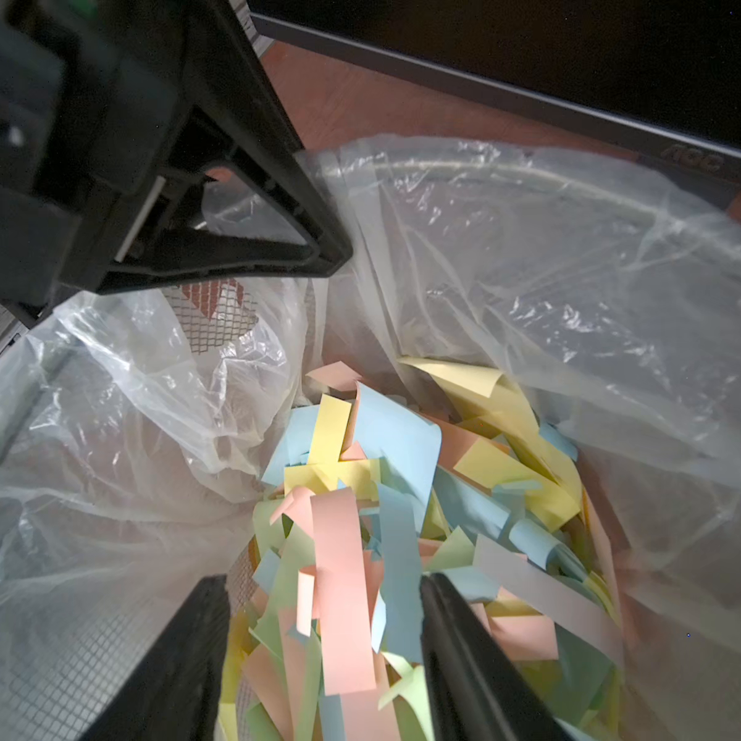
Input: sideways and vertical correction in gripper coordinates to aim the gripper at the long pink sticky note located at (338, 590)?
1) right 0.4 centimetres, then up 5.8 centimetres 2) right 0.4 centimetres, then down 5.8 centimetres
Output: 2
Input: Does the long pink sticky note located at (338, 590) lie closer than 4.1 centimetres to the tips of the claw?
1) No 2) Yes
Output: 1
